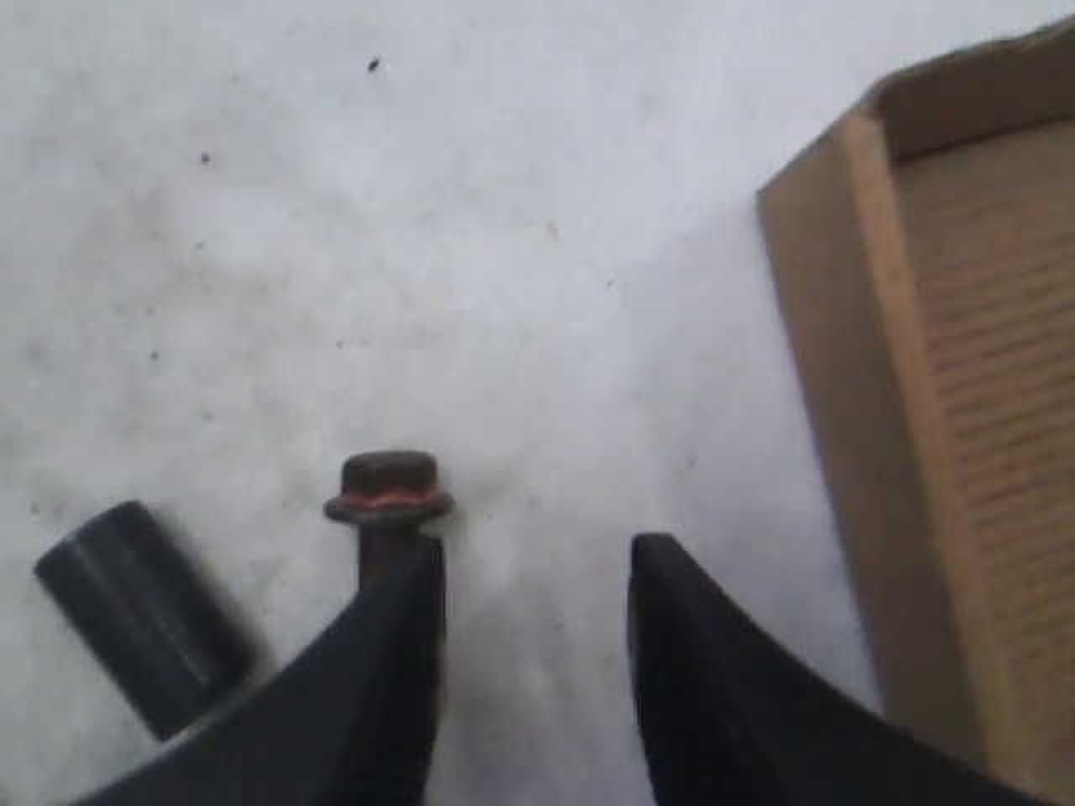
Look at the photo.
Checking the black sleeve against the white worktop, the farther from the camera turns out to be the white worktop.
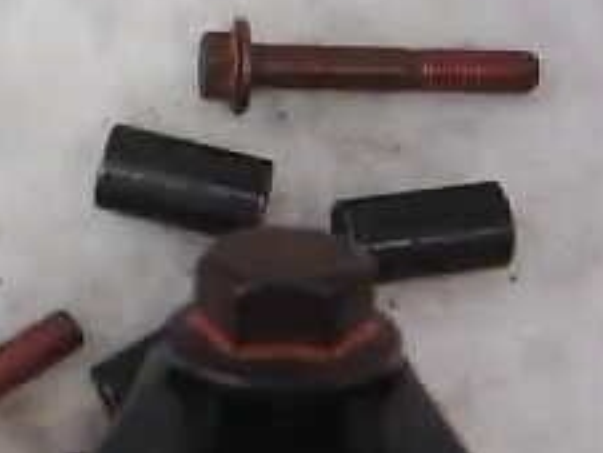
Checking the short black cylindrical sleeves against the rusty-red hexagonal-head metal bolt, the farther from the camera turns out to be the short black cylindrical sleeves.
